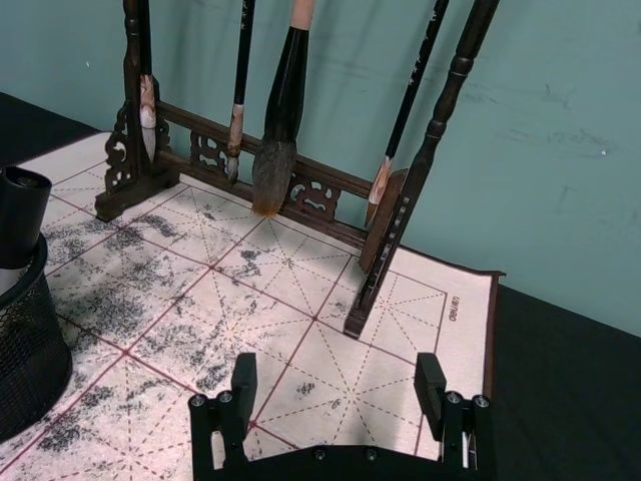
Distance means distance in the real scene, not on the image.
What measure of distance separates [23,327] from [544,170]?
1.286ft

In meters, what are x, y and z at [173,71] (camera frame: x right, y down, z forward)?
(-0.163, -0.186, 0.430)

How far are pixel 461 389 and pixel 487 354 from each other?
0.046 meters

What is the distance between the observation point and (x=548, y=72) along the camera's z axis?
1.022 feet

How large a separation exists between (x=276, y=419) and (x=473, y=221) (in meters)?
0.264

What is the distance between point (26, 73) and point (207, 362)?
1.572ft

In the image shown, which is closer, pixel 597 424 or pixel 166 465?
pixel 166 465

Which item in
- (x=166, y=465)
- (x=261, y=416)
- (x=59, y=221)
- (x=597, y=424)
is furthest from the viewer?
(x=59, y=221)

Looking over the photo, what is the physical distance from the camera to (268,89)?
1.312 feet

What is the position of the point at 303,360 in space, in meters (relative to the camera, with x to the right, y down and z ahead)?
(-0.013, 0.086, 0.285)

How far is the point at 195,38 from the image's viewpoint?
1.327 ft

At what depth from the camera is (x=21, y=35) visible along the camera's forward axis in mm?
473

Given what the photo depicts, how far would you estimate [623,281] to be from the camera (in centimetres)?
37.1

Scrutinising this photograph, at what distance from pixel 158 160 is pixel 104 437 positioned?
231mm

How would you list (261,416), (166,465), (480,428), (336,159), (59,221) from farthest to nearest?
1. (336,159)
2. (59,221)
3. (261,416)
4. (166,465)
5. (480,428)

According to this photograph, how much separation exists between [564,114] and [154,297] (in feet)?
1.184

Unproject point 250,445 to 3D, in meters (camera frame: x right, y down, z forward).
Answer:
(-0.042, 0.121, 0.232)

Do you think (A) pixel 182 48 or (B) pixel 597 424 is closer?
(B) pixel 597 424

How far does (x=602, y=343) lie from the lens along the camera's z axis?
1.183ft

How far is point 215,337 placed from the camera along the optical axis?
0.285 m

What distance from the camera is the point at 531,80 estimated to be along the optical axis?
318mm

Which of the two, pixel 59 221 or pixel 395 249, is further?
pixel 59 221

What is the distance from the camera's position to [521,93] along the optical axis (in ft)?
1.065
